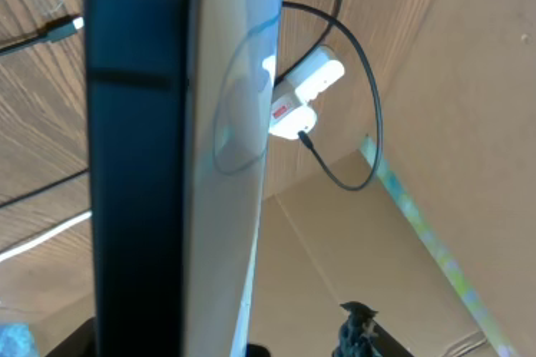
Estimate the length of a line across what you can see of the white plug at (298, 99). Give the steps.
Physical size ~ 11.0 cm
Endpoints: (279, 135), (327, 48)
Size in the image = sqrt((327 - 279)**2 + (135 - 48)**2) = 99 px
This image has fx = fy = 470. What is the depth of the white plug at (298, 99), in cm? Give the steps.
Distance = focal length * physical size / size in the image = 470 * 11.0 / 99 = 52.2 cm
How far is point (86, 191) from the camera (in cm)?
56.2
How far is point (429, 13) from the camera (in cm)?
59.1
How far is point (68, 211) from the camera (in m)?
0.585
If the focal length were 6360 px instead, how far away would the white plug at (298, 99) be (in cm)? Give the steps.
Distance = focal length * physical size / size in the image = 6360 * 11.0 / 99 = 706.7 cm
